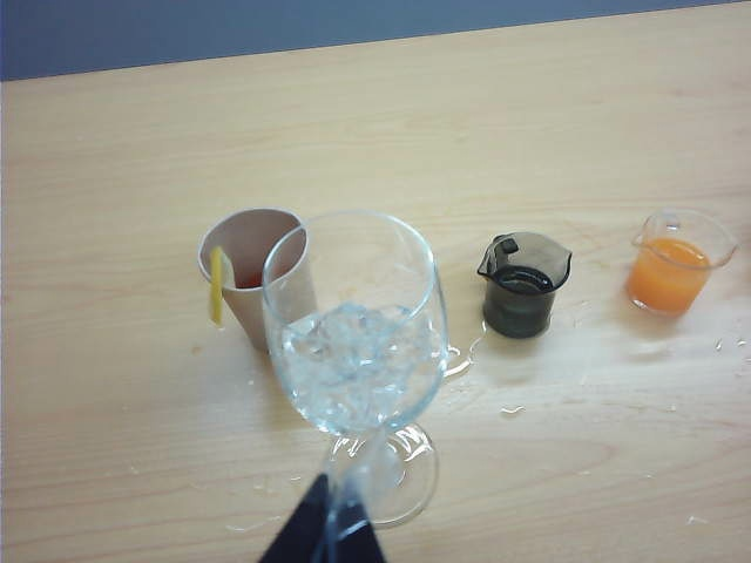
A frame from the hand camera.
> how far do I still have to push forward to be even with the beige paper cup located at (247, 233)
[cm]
I'd say 29 centimetres.
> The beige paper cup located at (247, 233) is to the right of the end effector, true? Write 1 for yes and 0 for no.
0
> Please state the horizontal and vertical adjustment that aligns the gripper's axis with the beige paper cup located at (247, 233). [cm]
It's 9 centimetres to the left and 8 centimetres down.
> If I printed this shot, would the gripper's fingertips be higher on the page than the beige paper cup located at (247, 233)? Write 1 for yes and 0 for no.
0.
